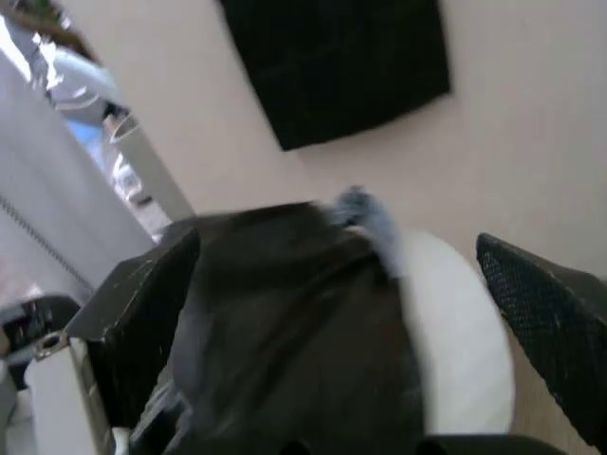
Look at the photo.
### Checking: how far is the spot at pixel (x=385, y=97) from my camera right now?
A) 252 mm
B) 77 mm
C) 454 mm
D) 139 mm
C

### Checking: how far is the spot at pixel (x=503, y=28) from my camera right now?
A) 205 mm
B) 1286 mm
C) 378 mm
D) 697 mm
C

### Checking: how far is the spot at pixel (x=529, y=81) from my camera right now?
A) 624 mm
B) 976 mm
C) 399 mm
C

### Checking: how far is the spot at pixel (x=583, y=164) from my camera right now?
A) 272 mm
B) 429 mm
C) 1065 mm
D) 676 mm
B

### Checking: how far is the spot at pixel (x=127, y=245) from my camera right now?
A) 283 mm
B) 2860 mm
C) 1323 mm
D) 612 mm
C

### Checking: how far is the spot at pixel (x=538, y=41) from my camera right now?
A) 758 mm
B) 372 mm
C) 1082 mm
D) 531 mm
B

